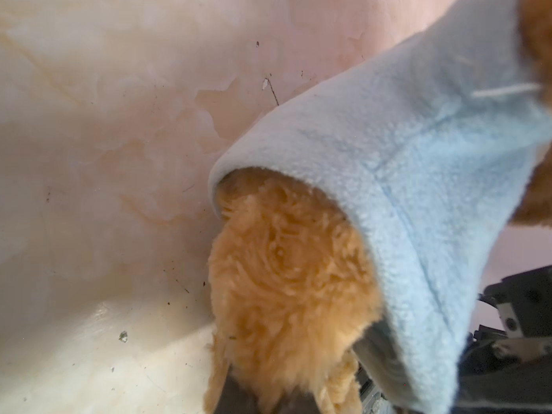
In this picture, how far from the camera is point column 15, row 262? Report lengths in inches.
3.5 inches, roughly.

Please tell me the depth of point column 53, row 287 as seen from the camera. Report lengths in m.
0.099 metres from the camera.

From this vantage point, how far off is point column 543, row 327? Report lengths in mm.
The depth is 141 millimetres.

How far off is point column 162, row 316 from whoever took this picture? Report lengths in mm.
133 millimetres, roughly.

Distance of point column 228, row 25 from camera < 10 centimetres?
No.

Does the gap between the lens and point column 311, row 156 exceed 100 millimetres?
No.

